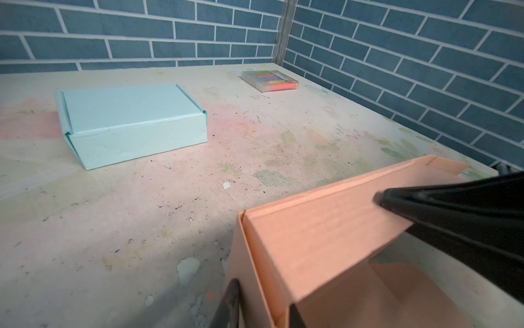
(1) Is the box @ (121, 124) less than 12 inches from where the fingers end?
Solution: yes
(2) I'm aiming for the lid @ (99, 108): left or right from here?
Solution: left
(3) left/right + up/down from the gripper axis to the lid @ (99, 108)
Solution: left 184 millimetres and up 60 millimetres
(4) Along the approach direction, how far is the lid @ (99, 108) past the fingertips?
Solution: around 174 millimetres
